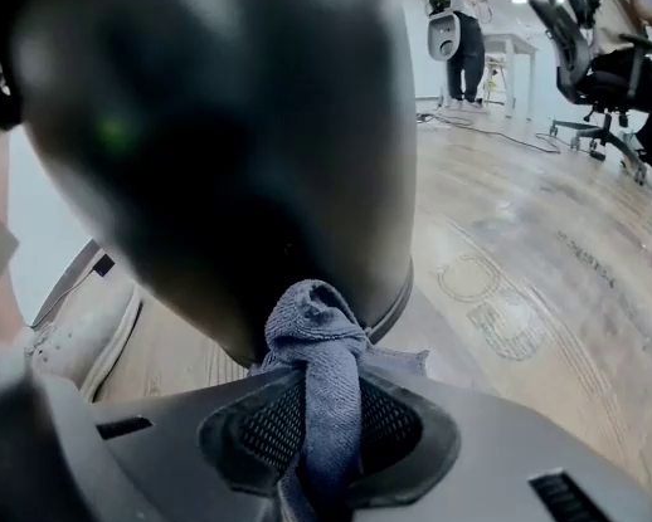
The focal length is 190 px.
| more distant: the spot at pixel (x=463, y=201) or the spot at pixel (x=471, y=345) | the spot at pixel (x=463, y=201) |
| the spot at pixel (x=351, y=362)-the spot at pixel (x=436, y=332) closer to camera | the spot at pixel (x=351, y=362) |
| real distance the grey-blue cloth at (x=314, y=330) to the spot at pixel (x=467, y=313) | 124 mm |
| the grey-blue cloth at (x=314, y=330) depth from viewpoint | 87 mm |
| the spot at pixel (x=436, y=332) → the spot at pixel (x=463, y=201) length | 213 mm |
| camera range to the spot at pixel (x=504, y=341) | 101 mm |
